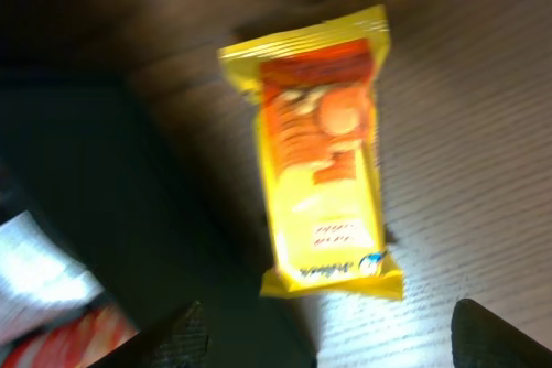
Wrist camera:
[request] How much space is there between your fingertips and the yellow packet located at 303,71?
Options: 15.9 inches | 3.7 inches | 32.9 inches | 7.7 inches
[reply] 3.7 inches
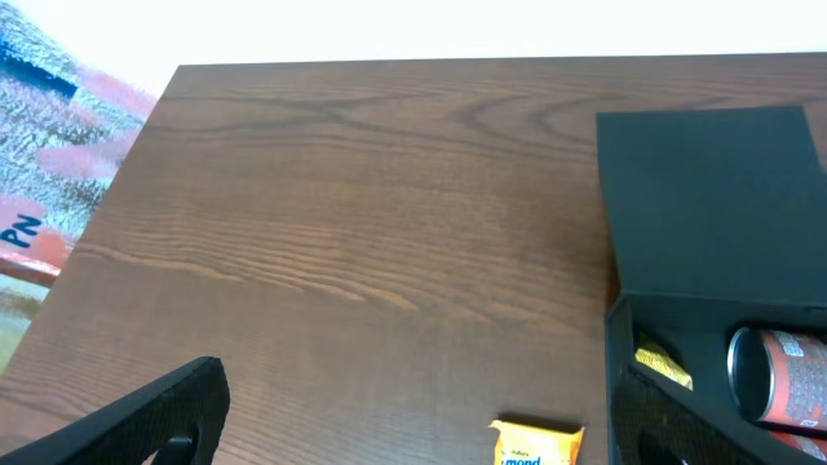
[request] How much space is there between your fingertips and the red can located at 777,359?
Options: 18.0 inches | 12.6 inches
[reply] 12.6 inches
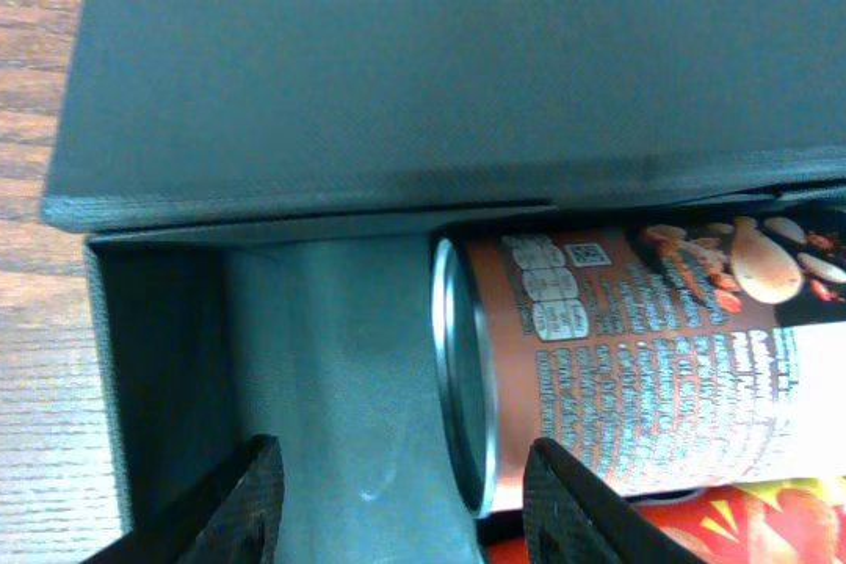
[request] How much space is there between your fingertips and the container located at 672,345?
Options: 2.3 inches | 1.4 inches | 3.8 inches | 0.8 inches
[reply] 2.3 inches
